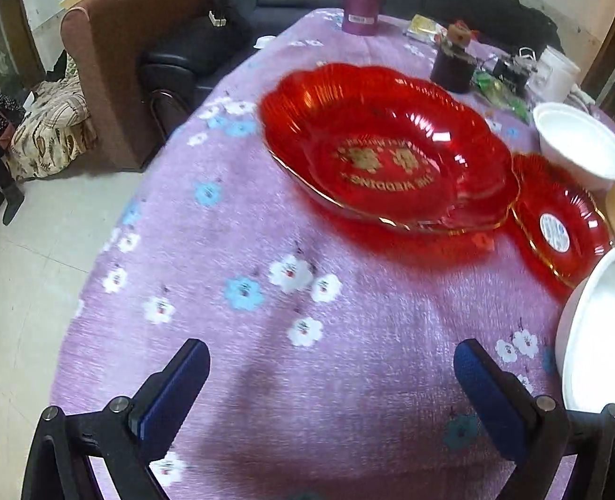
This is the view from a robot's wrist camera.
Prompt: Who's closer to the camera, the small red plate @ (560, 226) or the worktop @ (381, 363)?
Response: The worktop is closest.

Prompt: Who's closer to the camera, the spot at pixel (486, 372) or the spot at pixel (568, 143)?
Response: The spot at pixel (486, 372) is closest.

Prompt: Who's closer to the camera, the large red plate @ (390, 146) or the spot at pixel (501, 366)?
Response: The spot at pixel (501, 366) is closest.

